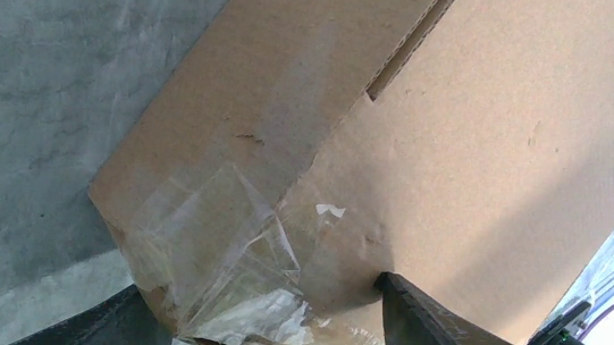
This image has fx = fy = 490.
(1) What side-to-side motion aligns the claw with the box located at (394, 124)? A rough figure will do.
Solution: right 0.03 m
(2) At what distance from the camera does the box located at (394, 124) appear? A rough figure will do.
Solution: 0.11 m
